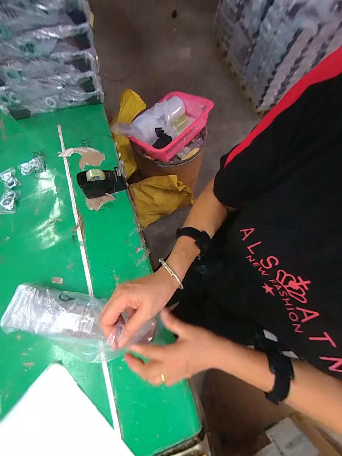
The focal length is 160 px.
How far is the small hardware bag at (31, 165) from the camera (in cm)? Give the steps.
Opposite edges: (18, 168), (44, 161)
Actual span ≈ 8.0 cm
Span in the image = √((44 − 18)² + (168 − 161)²) = 27 px
Distance = focal length × actual span / span in the image = 160 × 8.0 / 27 = 47.4 cm
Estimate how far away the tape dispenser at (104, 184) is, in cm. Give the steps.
Opposite edges: (79, 187), (123, 176)
Actual span ≈ 12.2 cm
Span in the image = √((123 − 79)² + (187 − 176)²) = 45 px
Distance = focal length × actual span / span in the image = 160 × 12.2 / 45 = 43.4 cm
